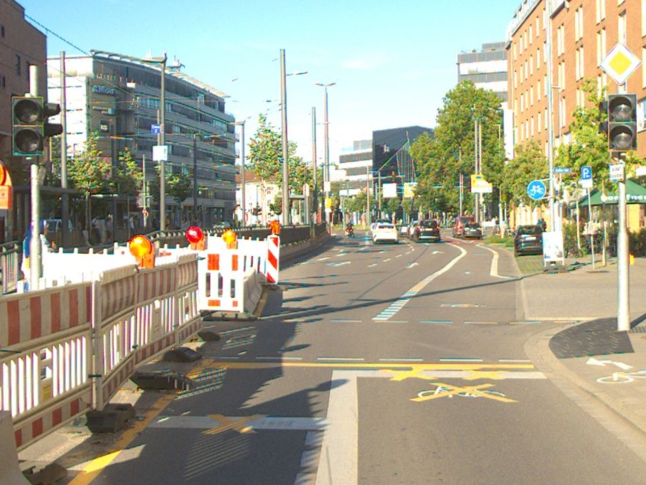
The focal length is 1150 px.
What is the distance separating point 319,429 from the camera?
865cm

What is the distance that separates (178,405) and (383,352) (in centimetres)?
447

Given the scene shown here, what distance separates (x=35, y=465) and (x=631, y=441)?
13.4 ft

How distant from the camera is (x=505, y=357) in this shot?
13240mm

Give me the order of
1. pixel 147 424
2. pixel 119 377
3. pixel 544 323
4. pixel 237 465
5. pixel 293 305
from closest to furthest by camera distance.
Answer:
pixel 237 465 → pixel 147 424 → pixel 119 377 → pixel 544 323 → pixel 293 305

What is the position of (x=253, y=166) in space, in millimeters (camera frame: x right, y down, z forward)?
(-3197, -3332, 53375)

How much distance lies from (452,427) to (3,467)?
3768 mm

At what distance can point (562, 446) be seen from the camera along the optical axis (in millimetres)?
7917

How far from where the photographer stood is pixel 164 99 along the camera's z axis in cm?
2568

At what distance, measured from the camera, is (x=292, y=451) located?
7767 millimetres

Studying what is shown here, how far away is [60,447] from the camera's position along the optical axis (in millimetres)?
7921

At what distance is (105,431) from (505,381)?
14.4 ft

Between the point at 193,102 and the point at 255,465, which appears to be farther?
the point at 193,102

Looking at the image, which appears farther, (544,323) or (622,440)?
(544,323)

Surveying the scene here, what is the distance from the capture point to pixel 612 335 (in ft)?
49.0

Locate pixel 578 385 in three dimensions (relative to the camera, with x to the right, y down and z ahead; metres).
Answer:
(2.46, 1.32, 10.98)

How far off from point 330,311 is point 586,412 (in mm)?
11148

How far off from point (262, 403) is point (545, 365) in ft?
13.1

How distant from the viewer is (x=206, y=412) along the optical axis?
930 centimetres

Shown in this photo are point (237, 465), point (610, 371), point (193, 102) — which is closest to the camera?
point (237, 465)

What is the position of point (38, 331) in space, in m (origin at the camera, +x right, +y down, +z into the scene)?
(-1.78, 0.53, 7.31)

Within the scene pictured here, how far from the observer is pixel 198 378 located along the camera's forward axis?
37.4ft

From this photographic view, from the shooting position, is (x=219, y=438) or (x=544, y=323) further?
(x=544, y=323)
